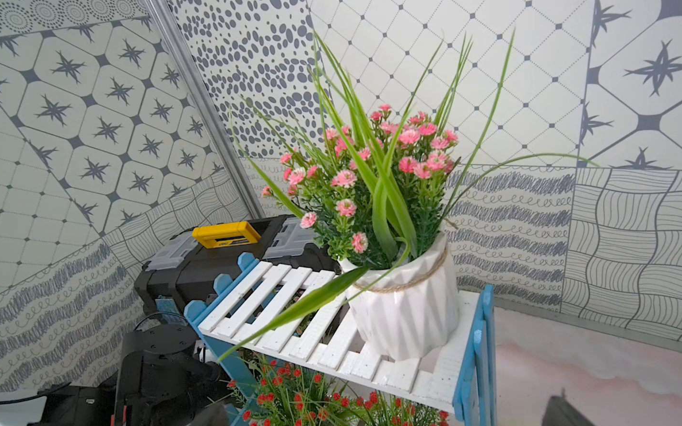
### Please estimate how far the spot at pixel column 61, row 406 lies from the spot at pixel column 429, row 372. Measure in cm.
About 36.3 centimeters.

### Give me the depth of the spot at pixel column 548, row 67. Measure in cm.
The spot at pixel column 548, row 67 sits about 39.1 centimeters away.

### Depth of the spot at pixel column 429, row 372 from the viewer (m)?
Its depth is about 0.235 meters.

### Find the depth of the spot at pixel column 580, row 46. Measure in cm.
Maybe 36.2 centimeters.

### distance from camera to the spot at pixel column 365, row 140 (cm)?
Roughly 19.0 centimeters.

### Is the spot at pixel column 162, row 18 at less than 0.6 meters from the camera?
No

